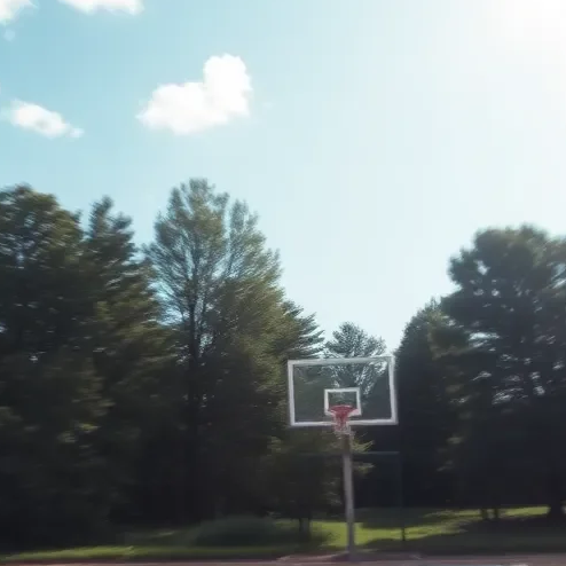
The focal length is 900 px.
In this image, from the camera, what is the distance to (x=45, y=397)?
23527 mm

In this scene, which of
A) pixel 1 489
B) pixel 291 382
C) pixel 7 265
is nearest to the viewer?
pixel 291 382

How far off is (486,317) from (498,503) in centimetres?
514

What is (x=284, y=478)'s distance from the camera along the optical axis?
81.7 ft

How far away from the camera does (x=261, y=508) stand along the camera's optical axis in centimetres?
2684

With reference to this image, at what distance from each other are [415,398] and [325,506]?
1034 centimetres

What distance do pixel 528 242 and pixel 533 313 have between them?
6.93 feet

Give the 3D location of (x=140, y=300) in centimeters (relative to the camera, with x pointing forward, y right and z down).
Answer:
(2898, -462, 60)

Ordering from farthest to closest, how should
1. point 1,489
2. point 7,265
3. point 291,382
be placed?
point 7,265 > point 1,489 > point 291,382

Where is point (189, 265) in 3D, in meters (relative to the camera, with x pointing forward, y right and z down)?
(31.15, -3.25, -0.59)

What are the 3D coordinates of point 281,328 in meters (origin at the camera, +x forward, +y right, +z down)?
(30.70, -0.07, 1.57)

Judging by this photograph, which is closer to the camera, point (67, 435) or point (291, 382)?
point (291, 382)

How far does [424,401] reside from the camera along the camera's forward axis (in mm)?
33973

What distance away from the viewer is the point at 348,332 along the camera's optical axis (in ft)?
131

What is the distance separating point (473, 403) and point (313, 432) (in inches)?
180

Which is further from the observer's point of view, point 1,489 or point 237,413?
point 237,413

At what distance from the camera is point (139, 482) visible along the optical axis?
29.0m

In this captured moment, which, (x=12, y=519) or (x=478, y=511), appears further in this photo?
(x=478, y=511)

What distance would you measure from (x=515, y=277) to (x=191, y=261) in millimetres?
11326

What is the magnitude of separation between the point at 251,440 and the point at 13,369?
304 inches

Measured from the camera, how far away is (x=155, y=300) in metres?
30.1

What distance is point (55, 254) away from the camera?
26.7 m

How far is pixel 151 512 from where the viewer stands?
30.4 metres
